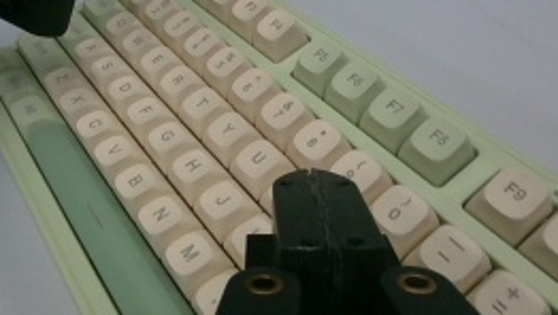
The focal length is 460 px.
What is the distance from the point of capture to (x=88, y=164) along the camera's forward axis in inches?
6.93

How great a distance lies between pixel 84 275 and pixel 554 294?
139mm

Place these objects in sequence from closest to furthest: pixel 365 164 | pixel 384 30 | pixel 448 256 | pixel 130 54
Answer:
1. pixel 448 256
2. pixel 365 164
3. pixel 130 54
4. pixel 384 30

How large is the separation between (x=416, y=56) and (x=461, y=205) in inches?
4.22

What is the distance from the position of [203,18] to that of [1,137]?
10.4 centimetres

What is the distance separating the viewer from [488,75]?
0.214 metres

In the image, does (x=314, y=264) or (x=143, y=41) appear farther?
(x=143, y=41)

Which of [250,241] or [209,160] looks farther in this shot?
[209,160]

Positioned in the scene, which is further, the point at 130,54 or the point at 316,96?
the point at 130,54

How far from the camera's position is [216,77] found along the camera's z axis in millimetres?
187

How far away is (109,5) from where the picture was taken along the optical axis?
0.233m

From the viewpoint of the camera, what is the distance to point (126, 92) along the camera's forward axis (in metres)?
0.193

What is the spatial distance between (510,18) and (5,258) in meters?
0.259

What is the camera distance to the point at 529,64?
215 mm

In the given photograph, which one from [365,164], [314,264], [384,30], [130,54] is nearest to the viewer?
[314,264]

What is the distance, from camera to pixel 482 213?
0.137 m

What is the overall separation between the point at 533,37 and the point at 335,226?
194 millimetres

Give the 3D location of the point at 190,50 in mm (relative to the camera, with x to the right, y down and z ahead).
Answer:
(-38, -46, 200)

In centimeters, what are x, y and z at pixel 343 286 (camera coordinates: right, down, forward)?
(1.1, 2.2, 7.7)

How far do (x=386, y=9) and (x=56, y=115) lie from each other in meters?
0.175

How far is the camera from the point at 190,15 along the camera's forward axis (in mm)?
212

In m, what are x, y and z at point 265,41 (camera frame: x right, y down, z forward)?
(-0.006, -0.048, 0.194)

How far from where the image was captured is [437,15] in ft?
0.804
